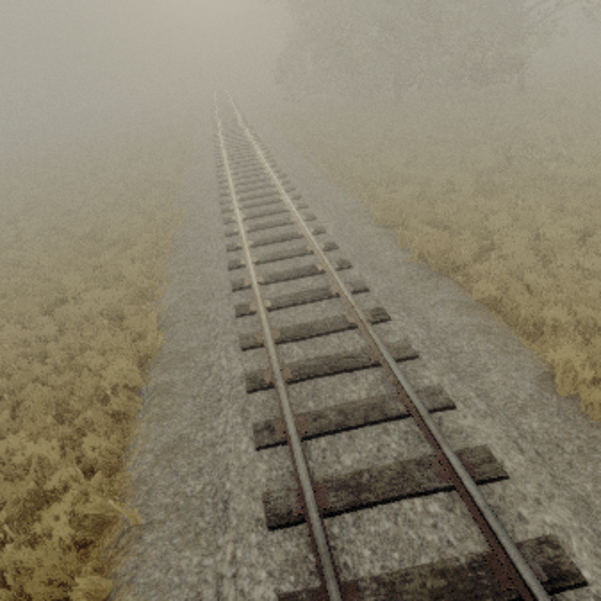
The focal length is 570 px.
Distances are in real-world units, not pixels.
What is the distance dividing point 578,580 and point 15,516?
619 centimetres

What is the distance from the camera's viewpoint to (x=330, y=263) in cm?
1157

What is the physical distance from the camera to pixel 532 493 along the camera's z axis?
6.11 m

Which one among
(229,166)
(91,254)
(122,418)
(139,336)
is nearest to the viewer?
(122,418)

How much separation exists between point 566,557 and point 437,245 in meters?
7.07

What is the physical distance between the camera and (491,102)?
92.4ft

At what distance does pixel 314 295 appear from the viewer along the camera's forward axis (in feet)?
35.2

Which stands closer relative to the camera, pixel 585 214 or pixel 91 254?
pixel 585 214

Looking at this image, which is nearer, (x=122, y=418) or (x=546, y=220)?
(x=122, y=418)

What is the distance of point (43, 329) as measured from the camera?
12.0 m

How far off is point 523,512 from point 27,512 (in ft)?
19.2

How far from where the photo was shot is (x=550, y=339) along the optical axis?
352 inches

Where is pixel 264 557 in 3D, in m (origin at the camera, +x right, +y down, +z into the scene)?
(-0.37, 2.40, 5.79)

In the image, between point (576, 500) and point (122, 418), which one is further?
point (122, 418)

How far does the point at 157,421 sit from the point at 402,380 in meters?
3.45

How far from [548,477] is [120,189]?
21687mm

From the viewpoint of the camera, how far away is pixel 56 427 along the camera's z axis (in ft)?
28.4

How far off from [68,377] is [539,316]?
26.7 feet

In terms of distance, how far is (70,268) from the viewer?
15533mm

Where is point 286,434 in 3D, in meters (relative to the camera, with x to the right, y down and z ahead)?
(-0.21, 1.58, 7.25)

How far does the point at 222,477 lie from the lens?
6.96 metres

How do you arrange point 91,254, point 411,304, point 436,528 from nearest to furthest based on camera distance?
point 436,528 < point 411,304 < point 91,254

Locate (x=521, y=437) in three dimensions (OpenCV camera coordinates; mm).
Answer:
(2464, 1497, 6984)
